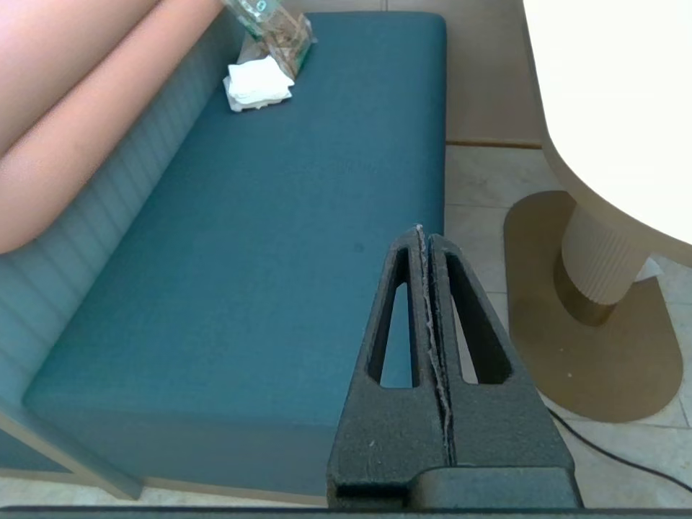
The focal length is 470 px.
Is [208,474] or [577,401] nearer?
[208,474]

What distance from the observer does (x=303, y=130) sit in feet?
3.169

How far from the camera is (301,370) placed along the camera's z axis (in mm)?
614

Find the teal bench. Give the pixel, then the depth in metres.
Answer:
(262,238), 0.770 metres

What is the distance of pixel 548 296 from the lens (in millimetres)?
1133

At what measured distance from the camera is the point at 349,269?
0.713 metres

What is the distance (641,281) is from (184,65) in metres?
1.166

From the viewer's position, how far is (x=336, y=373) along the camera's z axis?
0.608 meters

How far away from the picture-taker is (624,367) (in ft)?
3.272

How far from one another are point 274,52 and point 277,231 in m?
0.527

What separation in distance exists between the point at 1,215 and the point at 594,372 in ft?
3.518

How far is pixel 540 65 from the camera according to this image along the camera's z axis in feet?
1.607

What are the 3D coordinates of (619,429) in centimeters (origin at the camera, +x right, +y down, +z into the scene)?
(56.7, 35.2, 92.9)

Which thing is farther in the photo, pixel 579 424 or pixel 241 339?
pixel 579 424

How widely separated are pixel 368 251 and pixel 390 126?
1.117 feet

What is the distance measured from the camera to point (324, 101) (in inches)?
40.62

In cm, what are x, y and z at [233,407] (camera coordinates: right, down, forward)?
(-13.9, 18.6, 60.0)

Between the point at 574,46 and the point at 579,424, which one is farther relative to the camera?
the point at 579,424
